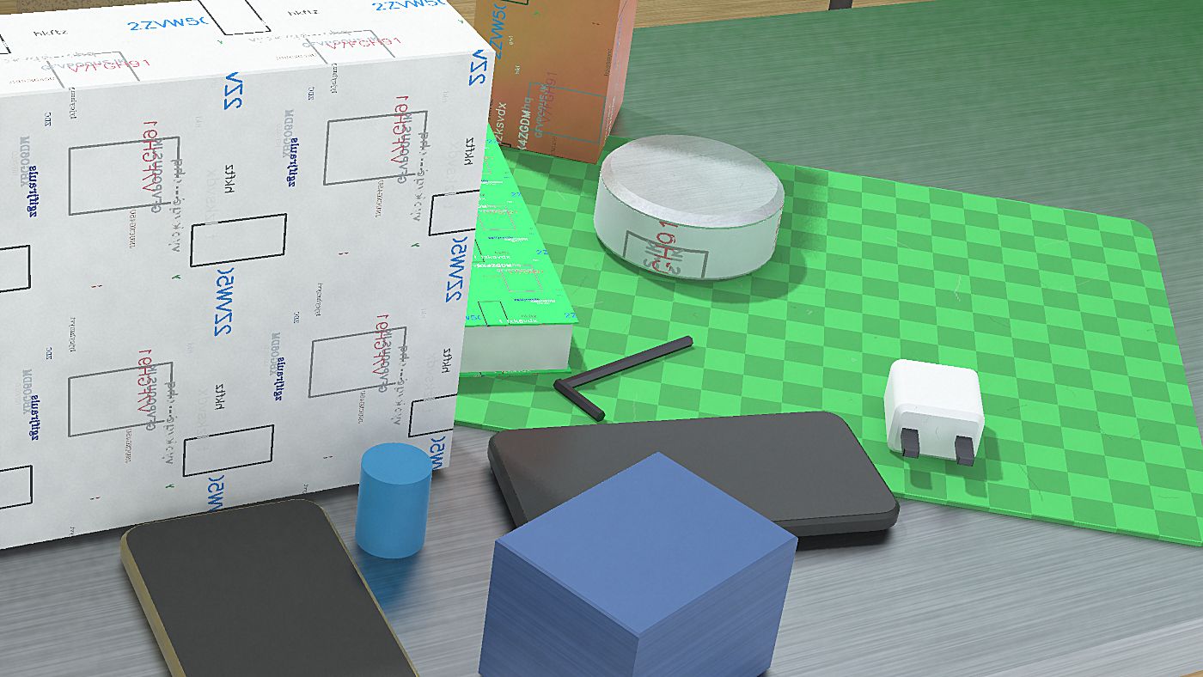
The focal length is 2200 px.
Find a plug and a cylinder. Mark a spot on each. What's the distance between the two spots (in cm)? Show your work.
Plug: pixel (933, 411), depth ≈ 88.3 cm
Cylinder: pixel (393, 500), depth ≈ 78.4 cm
Gap in the image plane ≈ 20.9 cm
Depth gap = 88.3 − 78.4 = 9.9 cm
Distance = √(gap in the image plane² + depth gap²) = √(20.9² + 9.9²) = 23.1 cm
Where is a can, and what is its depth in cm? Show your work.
Position in the image: (688, 208)
Edges: (597, 193), (779, 223)
Span in the image = √((779 − 597)² + (223 − 193)²) = 184 px
True span ≈ 8.3 cm
Depth = focal length × true span / span in the image = 2200 × 8.3 / 184 = 99.2 cm
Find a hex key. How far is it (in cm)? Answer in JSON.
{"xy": [613, 368], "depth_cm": 91.6}
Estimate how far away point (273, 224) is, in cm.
75.0
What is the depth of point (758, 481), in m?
0.851
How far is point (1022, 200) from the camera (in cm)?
110.8
